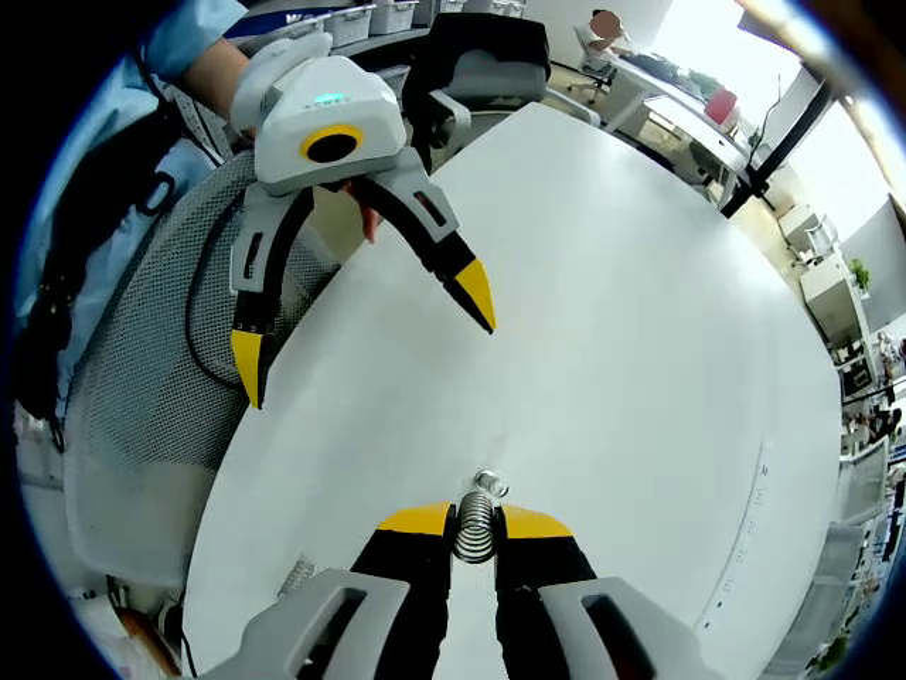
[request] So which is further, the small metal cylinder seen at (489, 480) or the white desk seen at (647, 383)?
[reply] The white desk.
